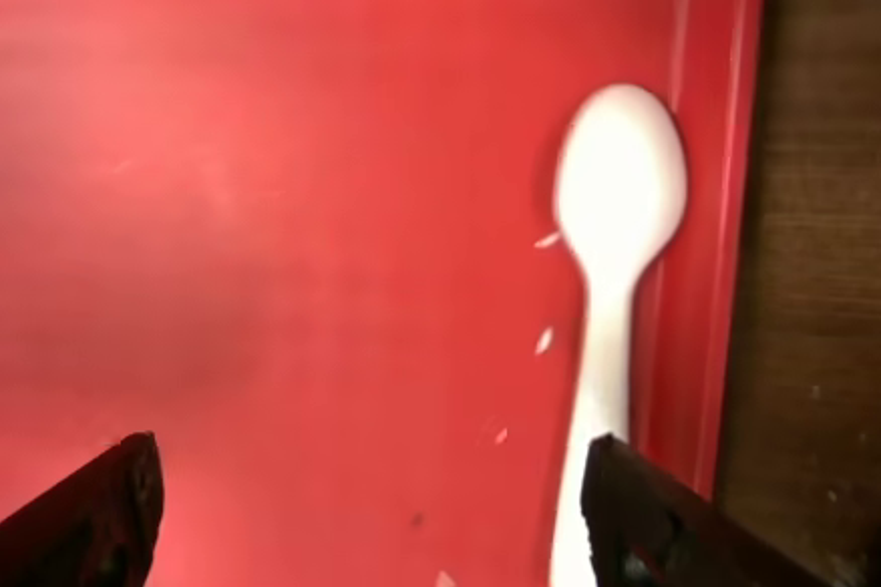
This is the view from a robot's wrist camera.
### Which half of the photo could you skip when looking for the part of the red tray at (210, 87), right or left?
right

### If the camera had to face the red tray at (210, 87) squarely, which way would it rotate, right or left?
left

